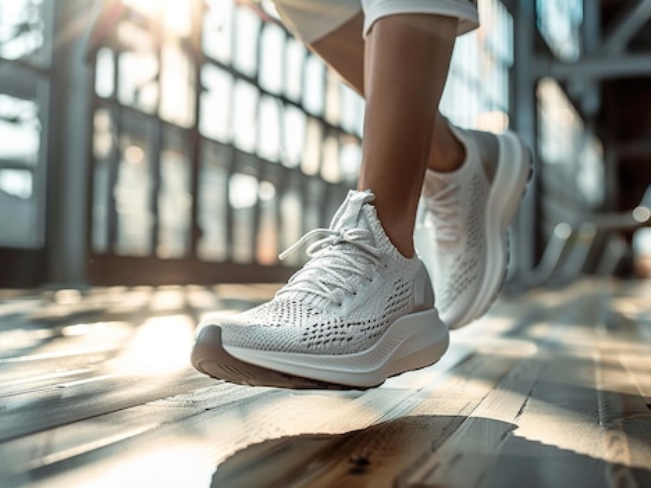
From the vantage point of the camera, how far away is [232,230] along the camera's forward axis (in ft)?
16.8

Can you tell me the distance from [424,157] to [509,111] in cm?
490

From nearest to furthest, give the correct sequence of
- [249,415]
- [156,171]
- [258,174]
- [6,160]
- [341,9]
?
[249,415], [341,9], [6,160], [156,171], [258,174]

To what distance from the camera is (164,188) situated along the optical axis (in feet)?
15.2

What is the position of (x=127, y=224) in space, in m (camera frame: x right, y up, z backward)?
(-1.00, 0.10, -4.24)

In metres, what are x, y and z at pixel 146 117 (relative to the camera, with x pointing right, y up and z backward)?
(-0.93, 0.66, -4.37)

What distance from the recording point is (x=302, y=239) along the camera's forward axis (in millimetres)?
684

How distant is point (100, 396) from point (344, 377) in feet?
0.70

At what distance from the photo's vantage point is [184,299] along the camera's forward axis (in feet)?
8.49

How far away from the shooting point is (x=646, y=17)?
18.2 feet

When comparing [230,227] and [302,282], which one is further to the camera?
[230,227]

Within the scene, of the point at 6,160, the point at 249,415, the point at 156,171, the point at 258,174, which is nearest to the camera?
the point at 249,415

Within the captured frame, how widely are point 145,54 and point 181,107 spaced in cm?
36

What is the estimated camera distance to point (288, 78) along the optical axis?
215 inches

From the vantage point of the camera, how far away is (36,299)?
233 cm

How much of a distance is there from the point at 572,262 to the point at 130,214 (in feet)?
10.2

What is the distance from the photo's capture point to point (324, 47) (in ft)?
2.97

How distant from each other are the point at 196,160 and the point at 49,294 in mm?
2087

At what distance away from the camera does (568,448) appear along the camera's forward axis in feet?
1.63

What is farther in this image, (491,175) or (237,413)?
(491,175)

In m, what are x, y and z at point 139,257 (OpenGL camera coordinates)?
(-0.91, -0.07, -4.13)

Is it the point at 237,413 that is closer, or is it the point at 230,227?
the point at 237,413

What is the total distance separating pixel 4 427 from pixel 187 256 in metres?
4.09
